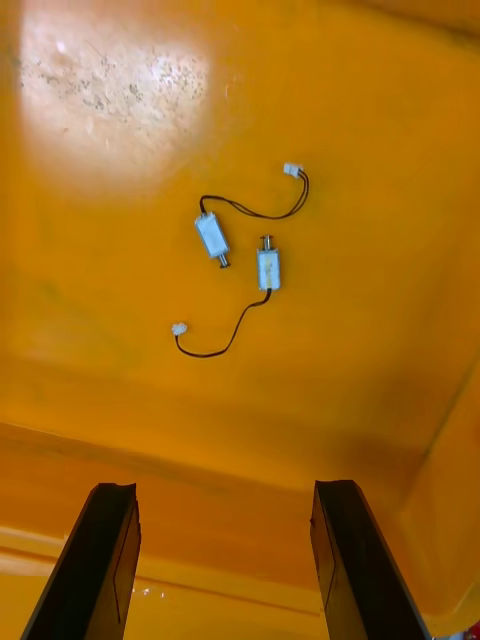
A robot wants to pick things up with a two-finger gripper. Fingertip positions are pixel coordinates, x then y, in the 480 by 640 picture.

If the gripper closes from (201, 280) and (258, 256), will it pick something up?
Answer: No

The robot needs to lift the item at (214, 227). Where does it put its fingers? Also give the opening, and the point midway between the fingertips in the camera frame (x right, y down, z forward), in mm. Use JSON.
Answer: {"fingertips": [[187, 253], [244, 226]], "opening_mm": 33, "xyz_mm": [-8, -37, 209]}

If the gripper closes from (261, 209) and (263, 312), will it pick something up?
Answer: Yes

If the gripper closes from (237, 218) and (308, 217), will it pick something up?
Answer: No

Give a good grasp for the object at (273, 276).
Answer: [[236, 263], [300, 262]]

